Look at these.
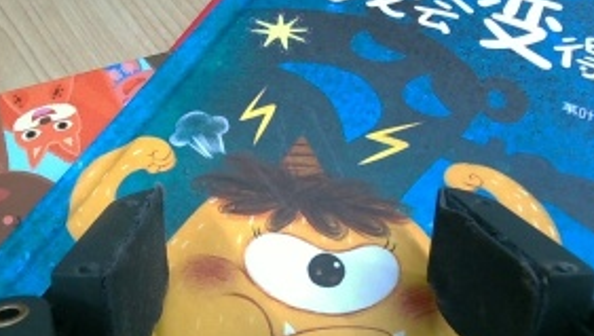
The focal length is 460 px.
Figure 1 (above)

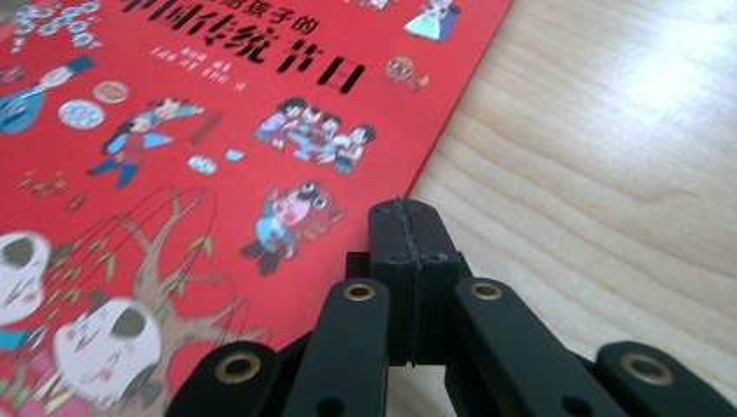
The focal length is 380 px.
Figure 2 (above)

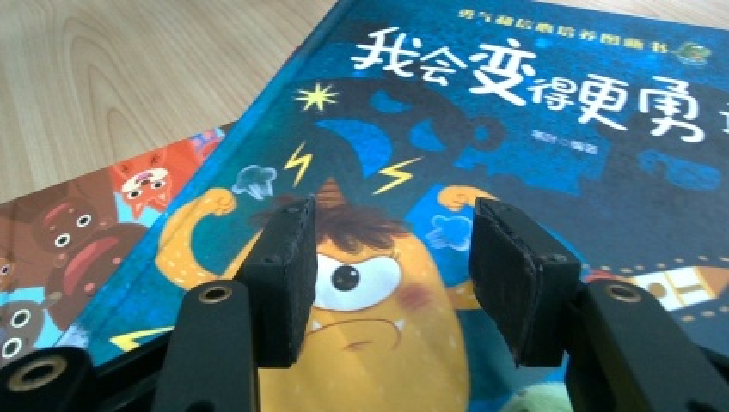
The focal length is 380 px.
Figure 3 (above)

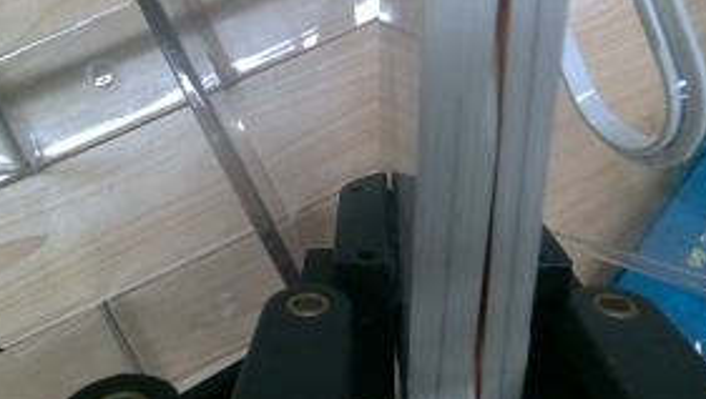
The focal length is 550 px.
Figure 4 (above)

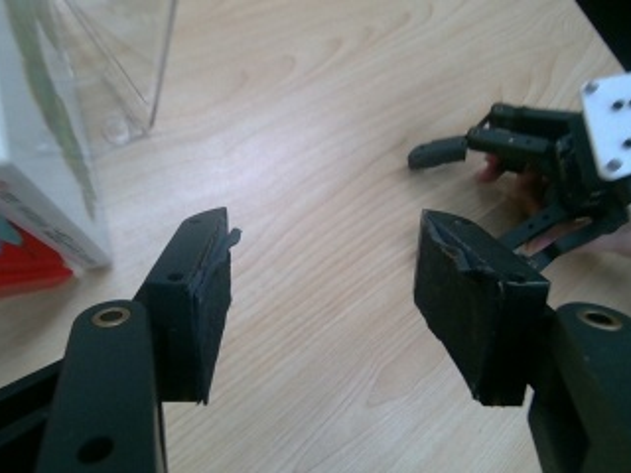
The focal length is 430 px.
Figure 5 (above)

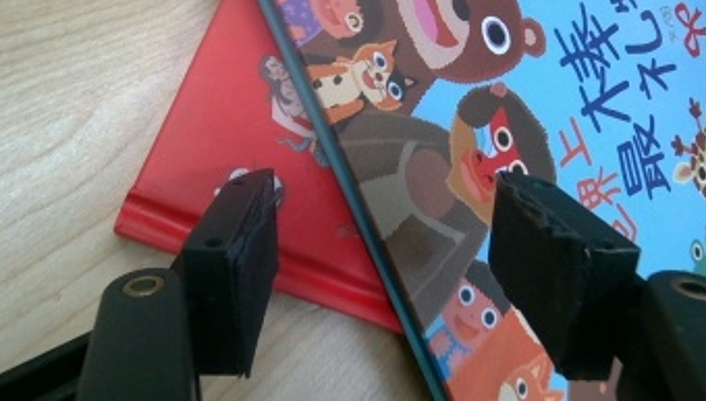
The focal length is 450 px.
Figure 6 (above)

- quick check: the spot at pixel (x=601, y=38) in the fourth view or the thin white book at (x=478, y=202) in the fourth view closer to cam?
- The thin white book at (x=478, y=202) in the fourth view.
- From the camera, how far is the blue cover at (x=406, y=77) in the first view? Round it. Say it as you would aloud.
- Fourteen centimetres.
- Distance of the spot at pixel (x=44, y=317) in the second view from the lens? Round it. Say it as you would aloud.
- Ten centimetres.
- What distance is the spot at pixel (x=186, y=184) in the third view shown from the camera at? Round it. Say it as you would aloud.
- Fourteen centimetres.
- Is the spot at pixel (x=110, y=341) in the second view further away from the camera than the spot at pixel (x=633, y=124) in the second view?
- No.
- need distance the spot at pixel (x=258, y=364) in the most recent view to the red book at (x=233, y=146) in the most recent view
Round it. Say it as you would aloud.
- Five centimetres.
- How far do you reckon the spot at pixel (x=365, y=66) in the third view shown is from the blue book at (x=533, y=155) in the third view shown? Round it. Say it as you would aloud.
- Eight centimetres.
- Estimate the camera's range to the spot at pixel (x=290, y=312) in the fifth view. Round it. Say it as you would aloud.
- Twenty-six centimetres.
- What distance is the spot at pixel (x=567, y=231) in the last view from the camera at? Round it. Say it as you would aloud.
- Seven centimetres.
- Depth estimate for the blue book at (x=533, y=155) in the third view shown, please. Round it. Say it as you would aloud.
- Thirteen centimetres.
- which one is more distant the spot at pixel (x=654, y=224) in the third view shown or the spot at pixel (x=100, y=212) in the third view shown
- The spot at pixel (x=100, y=212) in the third view shown.
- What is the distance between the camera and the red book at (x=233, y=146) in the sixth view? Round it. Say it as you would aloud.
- Eleven centimetres.
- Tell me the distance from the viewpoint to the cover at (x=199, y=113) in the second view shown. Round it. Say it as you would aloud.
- Thirteen centimetres.
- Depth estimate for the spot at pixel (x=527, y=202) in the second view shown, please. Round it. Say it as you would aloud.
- Twelve centimetres.
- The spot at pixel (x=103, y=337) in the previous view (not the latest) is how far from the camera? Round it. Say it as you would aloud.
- Six centimetres.
